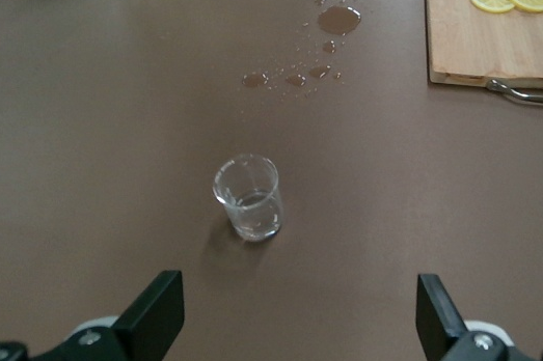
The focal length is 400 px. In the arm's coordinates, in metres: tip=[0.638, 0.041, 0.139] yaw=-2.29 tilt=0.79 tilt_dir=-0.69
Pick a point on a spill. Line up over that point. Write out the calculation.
Spill: at (337, 20)
Going straight down, the gripper lands at: (319, 353)
Offset right in the image: about 0.022 m
Offset up in the image: about 0.388 m
Image right, in the arm's axes = (cos(yaw), sin(yaw)) = (cos(-2.29), sin(-2.29)) = (-0.659, -0.752)
Image up, in the arm's axes = (-sin(yaw), cos(yaw)) = (0.752, -0.659)
Move = offset right * image right + offset up * image up = 0.022 * (-0.659, -0.752) + 0.388 * (0.752, -0.659) = (0.277, -0.272) m
Goal = tip + move = (0.638, 0.041) + (0.277, -0.272) = (0.915, -0.231) m
Length of the move = sqrt(0.277^2 + (-0.272)^2) = 0.388 m
Lined up before the move (within 0.02 m)? 0.388 >= 0.02, so no
